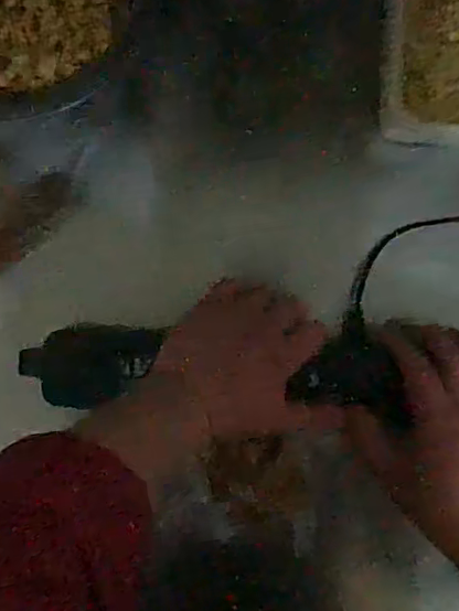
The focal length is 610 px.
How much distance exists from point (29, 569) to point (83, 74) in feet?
1.24

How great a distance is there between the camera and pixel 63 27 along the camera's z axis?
494mm

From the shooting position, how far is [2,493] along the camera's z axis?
0.33 meters

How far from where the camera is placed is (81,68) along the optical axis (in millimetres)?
497

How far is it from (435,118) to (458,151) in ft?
0.11

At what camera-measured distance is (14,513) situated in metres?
0.33

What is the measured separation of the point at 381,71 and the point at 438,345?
0.23 m

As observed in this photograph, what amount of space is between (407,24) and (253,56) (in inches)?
4.87

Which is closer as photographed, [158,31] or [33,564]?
[33,564]

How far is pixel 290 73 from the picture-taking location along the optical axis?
52.0cm

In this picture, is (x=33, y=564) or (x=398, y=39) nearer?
(x=33, y=564)

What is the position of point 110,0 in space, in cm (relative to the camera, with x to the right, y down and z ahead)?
(-9.7, -24.8, 49.1)

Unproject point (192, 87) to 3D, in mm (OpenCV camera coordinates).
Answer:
(-32, -187, 523)

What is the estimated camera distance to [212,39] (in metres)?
0.51

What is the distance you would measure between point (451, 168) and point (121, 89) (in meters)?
0.28

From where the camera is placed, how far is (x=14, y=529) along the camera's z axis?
0.33 m

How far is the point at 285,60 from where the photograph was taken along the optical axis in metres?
0.52

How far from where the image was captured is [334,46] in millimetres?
506

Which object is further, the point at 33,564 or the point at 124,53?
the point at 124,53

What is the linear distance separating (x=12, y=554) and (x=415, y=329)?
0.33m

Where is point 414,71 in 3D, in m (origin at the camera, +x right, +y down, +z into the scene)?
(0.147, -0.187, 0.497)
